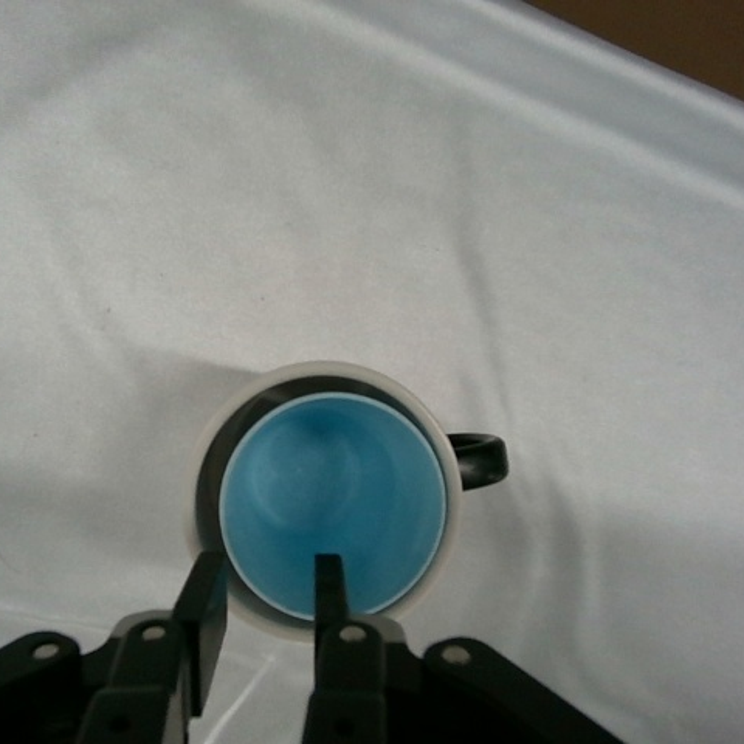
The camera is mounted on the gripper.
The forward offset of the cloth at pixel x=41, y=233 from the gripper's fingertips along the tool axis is 108 mm.
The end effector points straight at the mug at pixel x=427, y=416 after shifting 51 mm to the right and 46 mm up.
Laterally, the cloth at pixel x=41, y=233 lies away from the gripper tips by 107 mm to the left.
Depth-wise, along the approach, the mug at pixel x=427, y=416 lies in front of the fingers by 43 mm.
